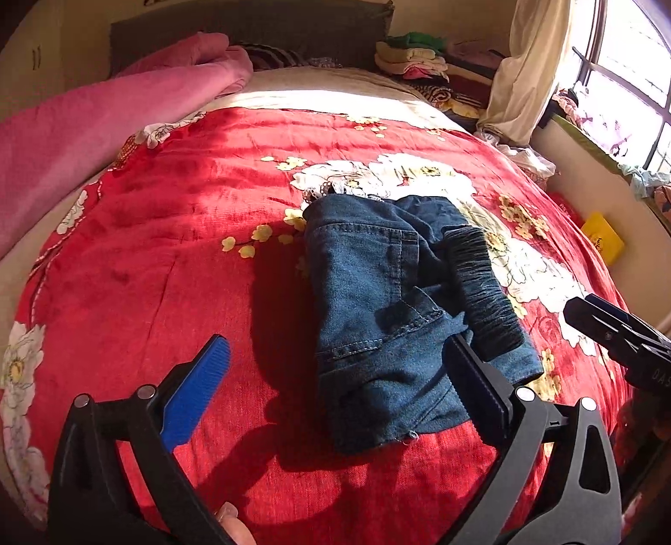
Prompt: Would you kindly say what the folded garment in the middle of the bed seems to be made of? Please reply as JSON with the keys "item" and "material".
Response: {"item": "folded garment", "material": "denim"}

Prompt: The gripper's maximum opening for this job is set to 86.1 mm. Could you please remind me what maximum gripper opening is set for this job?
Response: 86.1 mm

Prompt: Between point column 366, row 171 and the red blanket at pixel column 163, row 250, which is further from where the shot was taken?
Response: Point column 366, row 171.

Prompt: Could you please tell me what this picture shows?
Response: A folded piece of blue clothing lies on a bed with a red floral cover, with dark gripper jaws in the foreground.

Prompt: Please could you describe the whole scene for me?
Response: The photo shows a bedroom with a floral-patterned bed and a folded garment on top of it. A long pink cushion or bundle of fabric lies along the left side, and a stack of folded fabrics sits near the head of the bed. On the right, a bright window has a pale curtain beside it, and gripper parts are visible in the foreground.

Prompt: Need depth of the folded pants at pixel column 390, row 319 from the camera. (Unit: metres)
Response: Roughly 0.157 metres.

